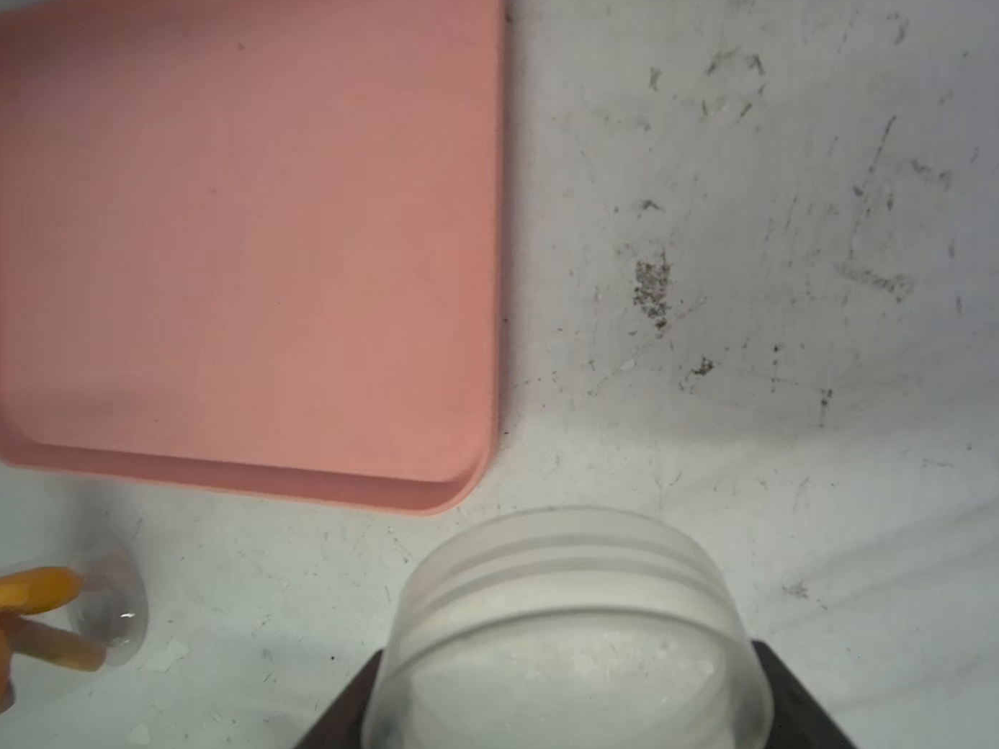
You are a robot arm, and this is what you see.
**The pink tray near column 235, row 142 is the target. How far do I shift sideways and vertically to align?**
left 15.5 centimetres / up 8.5 centimetres

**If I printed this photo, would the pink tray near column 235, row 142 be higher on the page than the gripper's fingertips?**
yes

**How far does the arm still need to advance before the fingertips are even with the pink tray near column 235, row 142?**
18.6 centimetres

